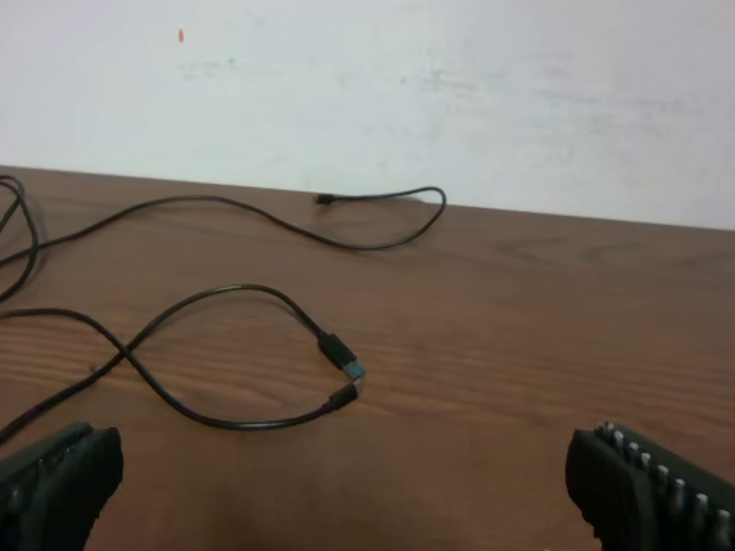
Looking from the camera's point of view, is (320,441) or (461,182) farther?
(461,182)

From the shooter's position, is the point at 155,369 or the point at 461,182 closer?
the point at 155,369

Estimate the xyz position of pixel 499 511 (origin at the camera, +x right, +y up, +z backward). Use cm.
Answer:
(7.1, -12.7, -26.9)

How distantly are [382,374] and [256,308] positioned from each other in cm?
12.0

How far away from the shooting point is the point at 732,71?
539 millimetres

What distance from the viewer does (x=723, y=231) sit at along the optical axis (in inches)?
24.92

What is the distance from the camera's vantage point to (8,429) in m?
0.28

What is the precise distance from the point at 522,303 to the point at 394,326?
0.13 meters

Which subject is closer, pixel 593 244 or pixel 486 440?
pixel 486 440

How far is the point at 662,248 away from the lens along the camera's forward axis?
1.878ft

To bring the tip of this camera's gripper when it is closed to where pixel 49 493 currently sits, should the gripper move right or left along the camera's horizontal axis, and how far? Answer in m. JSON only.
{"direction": "left", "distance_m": 0.043}

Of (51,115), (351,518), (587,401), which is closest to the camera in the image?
(351,518)

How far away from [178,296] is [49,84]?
342mm

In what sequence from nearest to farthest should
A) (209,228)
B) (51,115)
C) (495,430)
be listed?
(495,430) < (209,228) < (51,115)

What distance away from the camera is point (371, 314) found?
0.41 metres

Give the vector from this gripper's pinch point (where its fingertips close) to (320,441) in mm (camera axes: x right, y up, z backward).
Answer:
(-23, -65, -201)

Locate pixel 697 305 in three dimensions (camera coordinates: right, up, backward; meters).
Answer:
(0.309, -0.028, -0.476)

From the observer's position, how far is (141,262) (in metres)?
0.44

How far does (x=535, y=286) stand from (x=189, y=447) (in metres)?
0.34

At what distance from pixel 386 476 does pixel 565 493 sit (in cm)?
10.2

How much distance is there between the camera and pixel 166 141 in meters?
0.58

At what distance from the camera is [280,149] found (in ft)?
1.91

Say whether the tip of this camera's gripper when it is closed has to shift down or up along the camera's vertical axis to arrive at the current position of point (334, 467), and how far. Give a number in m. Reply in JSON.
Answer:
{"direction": "down", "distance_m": 0.075}

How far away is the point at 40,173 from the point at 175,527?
0.52 m

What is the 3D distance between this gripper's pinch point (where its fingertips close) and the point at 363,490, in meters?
0.20

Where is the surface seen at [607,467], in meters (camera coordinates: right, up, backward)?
(0.041, -0.033, -0.086)

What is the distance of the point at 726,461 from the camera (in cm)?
31.7
